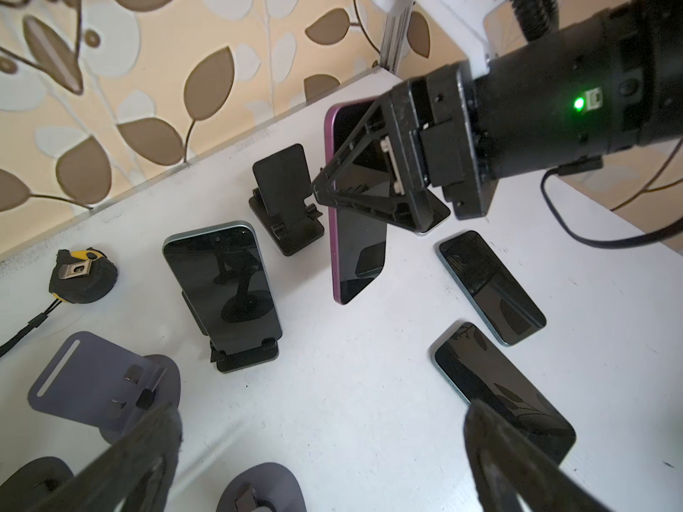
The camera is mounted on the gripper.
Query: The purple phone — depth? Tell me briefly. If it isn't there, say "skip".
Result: Maybe 233 mm.
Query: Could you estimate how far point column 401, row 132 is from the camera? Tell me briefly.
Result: Roughly 135 mm from the viewpoint.
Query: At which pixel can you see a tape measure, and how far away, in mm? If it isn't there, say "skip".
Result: column 82, row 276, 325 mm
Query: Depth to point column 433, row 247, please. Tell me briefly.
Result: Looks like 422 mm.
